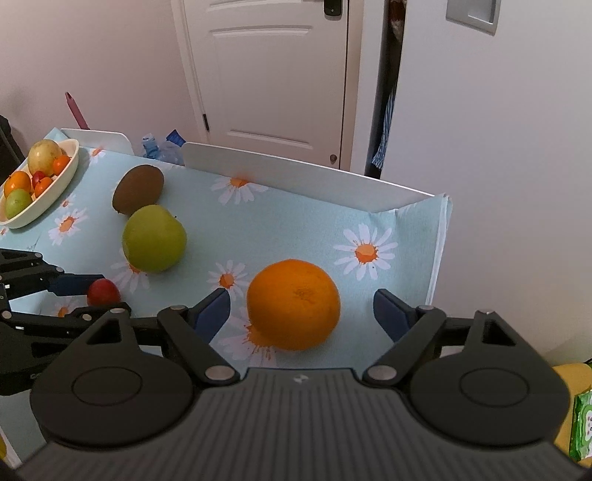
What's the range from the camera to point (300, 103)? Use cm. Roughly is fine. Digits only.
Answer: 111
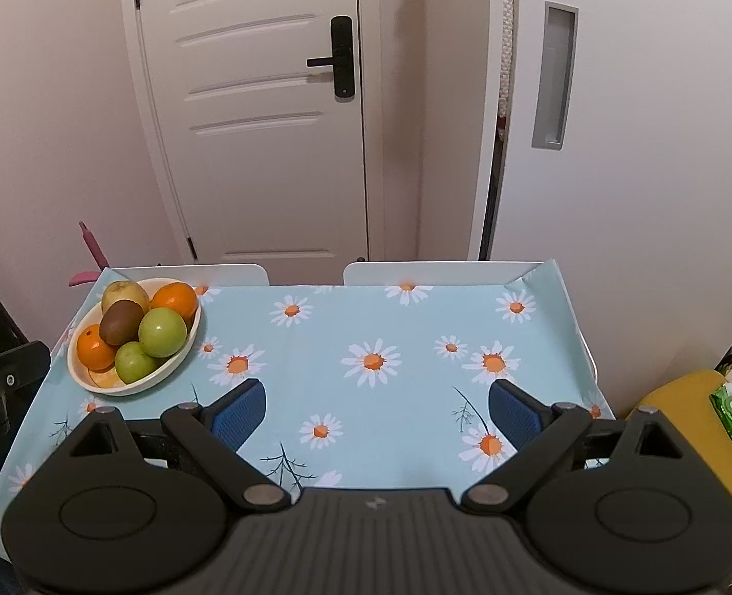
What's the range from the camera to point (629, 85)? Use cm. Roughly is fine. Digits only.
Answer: 36
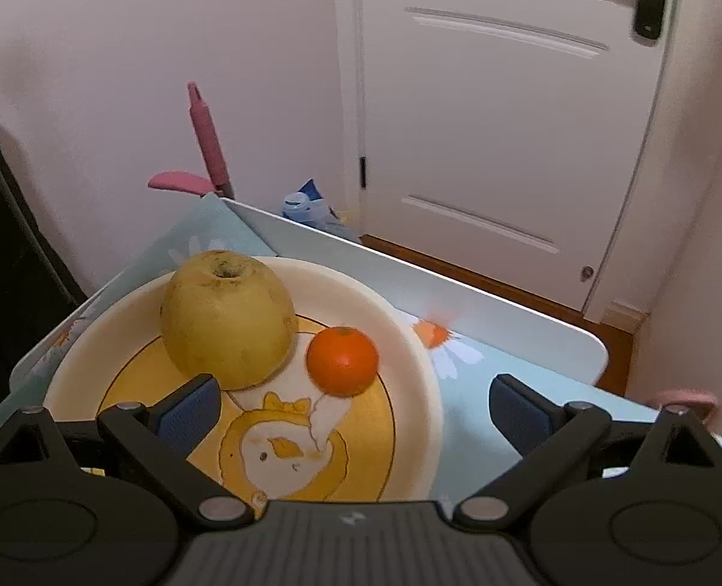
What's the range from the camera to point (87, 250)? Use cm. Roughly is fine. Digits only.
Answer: 70
